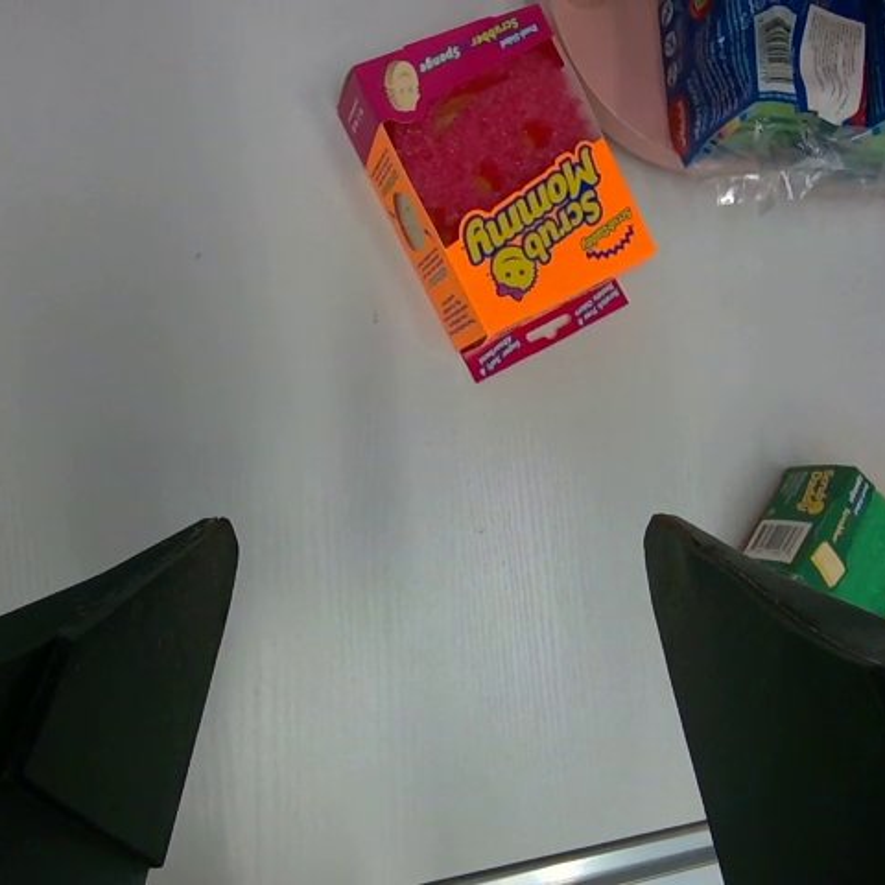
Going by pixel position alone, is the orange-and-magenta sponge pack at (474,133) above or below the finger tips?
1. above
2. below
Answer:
1.
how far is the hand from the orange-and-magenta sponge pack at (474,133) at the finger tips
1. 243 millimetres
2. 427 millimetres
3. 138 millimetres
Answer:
1.
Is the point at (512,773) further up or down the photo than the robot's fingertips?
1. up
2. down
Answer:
2.
